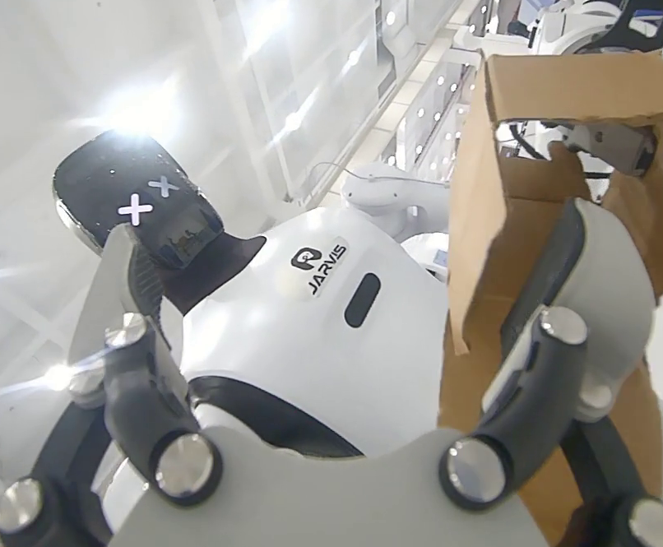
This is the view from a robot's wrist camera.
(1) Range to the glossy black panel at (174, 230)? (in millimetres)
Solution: 517 millimetres
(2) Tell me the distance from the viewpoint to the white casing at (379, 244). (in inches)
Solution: 19.2 inches
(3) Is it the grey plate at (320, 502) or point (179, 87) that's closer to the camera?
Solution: The grey plate at (320, 502)
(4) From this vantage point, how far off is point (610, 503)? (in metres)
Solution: 0.076 metres
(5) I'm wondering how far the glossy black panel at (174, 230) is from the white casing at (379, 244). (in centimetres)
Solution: 26.9 centimetres
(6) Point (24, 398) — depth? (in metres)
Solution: 3.712 metres
